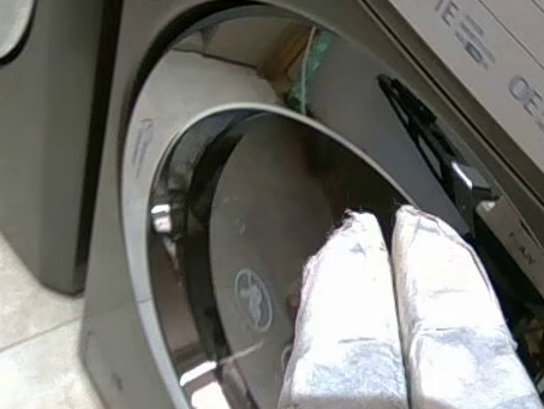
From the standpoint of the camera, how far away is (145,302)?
0.794 metres

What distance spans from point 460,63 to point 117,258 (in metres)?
0.571

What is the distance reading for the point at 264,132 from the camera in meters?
0.553

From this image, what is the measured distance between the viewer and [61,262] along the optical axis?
1165mm

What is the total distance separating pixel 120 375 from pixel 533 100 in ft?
2.523

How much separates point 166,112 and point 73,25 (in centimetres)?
21.9

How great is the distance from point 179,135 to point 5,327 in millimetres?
674

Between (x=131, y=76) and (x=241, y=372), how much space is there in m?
0.288

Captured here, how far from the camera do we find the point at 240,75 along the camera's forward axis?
0.540 meters

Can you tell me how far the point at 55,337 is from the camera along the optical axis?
3.907 ft

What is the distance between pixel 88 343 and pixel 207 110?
58.5 cm

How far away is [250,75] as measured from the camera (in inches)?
20.80

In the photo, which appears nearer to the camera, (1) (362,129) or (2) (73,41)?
(1) (362,129)

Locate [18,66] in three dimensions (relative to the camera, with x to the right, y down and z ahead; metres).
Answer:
(-0.284, -0.154, 0.921)

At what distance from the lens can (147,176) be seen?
0.710 m

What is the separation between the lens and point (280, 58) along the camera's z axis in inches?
19.36

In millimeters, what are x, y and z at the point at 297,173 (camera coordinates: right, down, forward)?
(18, -20, 540)

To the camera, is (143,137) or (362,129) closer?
(362,129)

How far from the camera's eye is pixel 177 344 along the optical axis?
78.9 cm

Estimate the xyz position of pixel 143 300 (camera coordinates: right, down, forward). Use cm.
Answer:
(-12.9, 9.7, 79.8)
